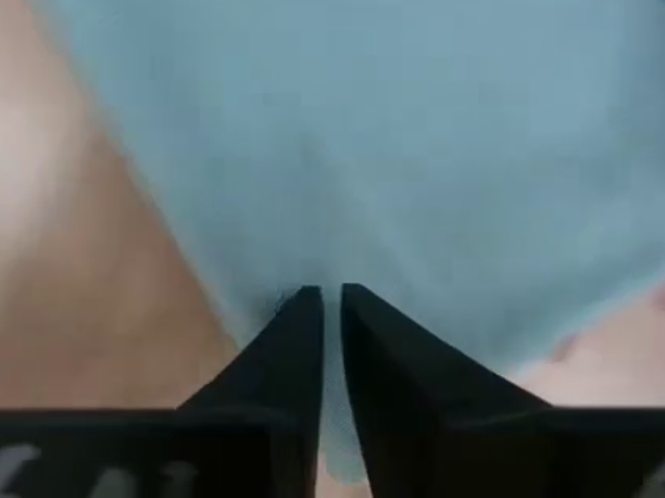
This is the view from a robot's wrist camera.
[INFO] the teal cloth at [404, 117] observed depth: 11.9 cm
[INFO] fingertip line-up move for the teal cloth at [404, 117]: 1.9 cm to the right and 3.7 cm up
